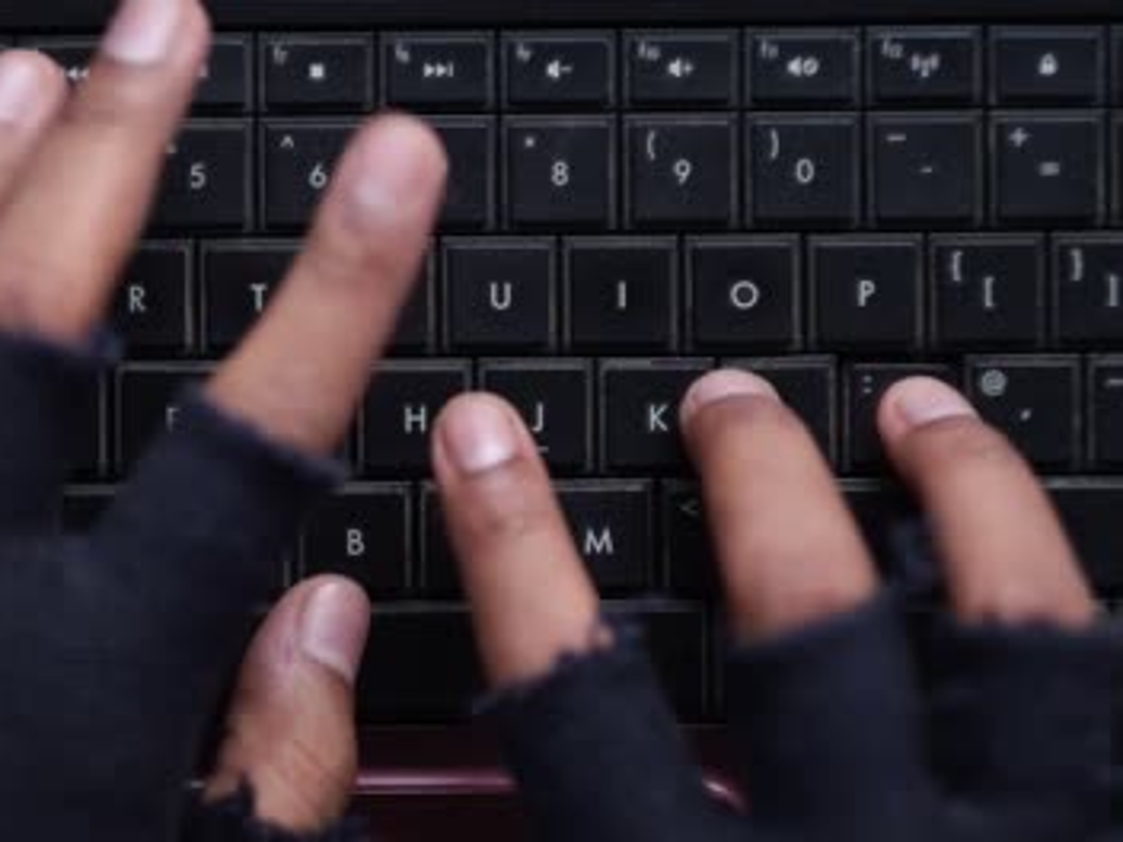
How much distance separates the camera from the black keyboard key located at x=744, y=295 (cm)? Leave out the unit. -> 50
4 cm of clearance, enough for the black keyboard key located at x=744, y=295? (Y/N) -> Y.
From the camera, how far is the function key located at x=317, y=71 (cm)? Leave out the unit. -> 50
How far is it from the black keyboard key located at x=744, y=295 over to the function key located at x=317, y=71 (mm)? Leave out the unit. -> 74
